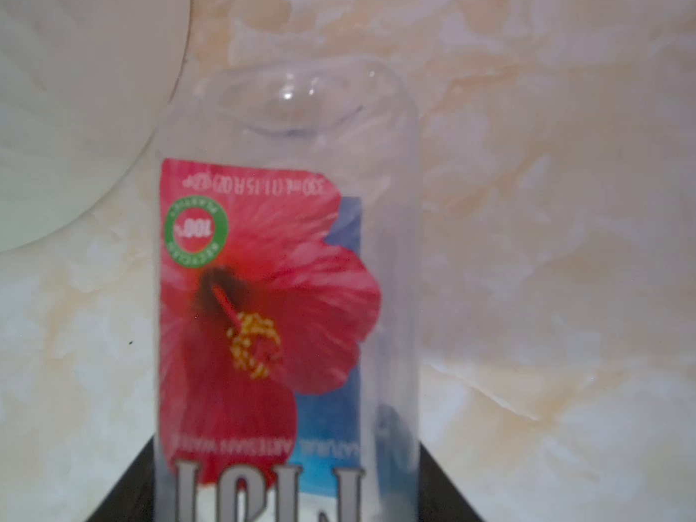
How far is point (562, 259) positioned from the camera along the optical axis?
0.502 feet

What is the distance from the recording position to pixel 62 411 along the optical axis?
0.447 ft

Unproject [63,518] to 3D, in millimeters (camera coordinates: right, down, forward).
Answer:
(-126, 108, 136)

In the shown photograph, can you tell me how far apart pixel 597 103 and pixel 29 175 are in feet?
0.716

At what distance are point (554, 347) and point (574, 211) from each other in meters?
0.051

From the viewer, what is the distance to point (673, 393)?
0.155 m

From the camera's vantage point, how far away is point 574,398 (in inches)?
5.99

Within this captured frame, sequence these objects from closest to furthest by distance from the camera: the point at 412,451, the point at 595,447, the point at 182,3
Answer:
the point at 412,451 < the point at 182,3 < the point at 595,447

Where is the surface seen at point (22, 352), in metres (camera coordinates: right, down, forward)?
(-0.153, 0.041, 0.135)

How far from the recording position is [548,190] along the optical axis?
153mm

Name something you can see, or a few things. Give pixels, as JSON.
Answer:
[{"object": "clear plastic bottle", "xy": [283, 287]}]

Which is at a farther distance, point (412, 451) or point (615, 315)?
point (615, 315)

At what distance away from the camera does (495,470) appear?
0.149 meters

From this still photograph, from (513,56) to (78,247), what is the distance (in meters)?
0.210

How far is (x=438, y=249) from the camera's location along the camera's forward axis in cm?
15.0

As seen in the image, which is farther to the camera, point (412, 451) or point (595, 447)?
point (595, 447)

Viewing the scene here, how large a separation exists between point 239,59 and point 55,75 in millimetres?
83

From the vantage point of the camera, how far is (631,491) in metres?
0.153
